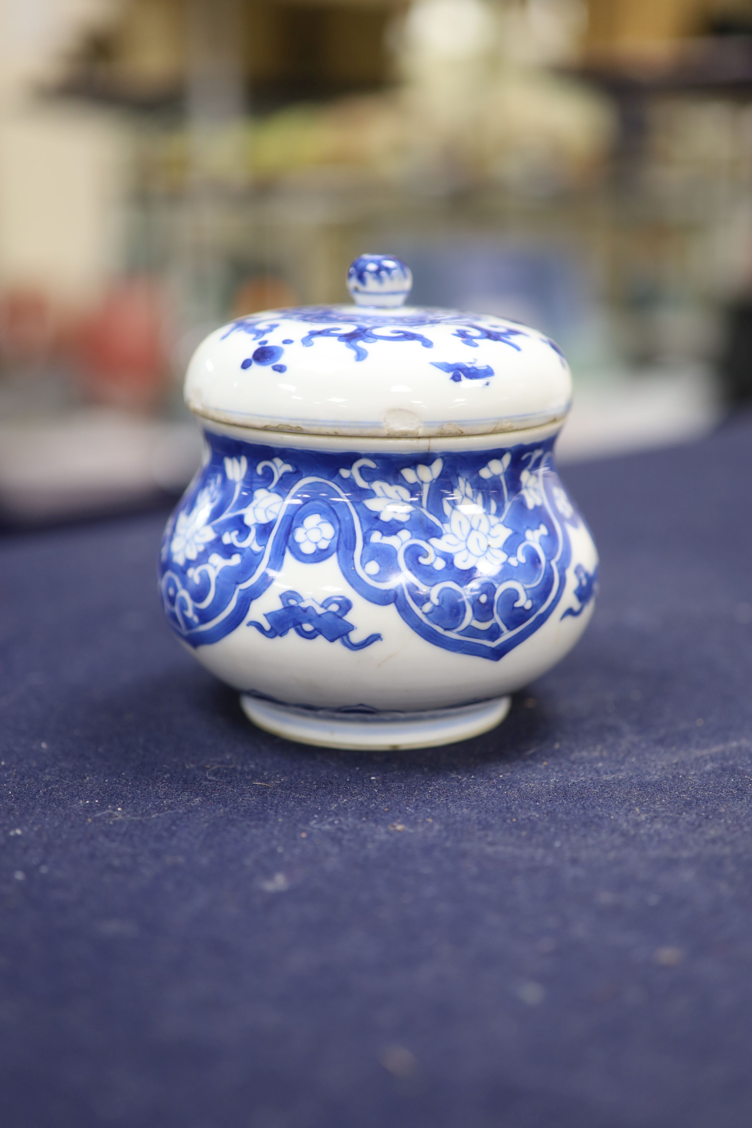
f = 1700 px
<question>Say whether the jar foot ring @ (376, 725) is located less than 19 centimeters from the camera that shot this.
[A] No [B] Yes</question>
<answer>[A] No</answer>
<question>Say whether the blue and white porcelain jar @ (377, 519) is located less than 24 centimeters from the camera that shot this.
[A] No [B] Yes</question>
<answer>[A] No</answer>
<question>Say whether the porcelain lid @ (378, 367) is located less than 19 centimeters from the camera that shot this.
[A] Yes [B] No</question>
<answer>[B] No</answer>
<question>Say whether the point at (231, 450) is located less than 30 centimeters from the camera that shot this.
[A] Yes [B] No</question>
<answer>[B] No</answer>
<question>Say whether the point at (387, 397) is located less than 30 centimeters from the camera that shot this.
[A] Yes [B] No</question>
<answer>[B] No</answer>
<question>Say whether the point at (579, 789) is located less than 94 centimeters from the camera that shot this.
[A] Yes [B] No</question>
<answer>[A] Yes</answer>
